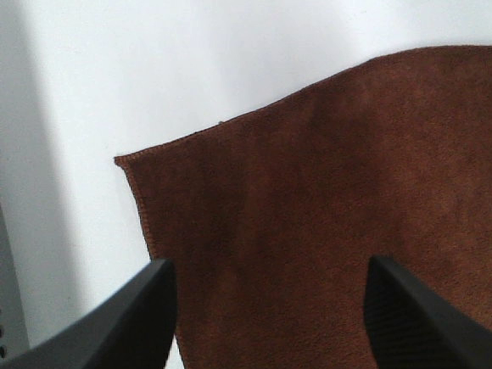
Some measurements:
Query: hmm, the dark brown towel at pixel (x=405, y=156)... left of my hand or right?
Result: Right.
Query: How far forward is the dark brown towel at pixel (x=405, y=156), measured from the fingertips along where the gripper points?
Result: Approximately 6.4 in.
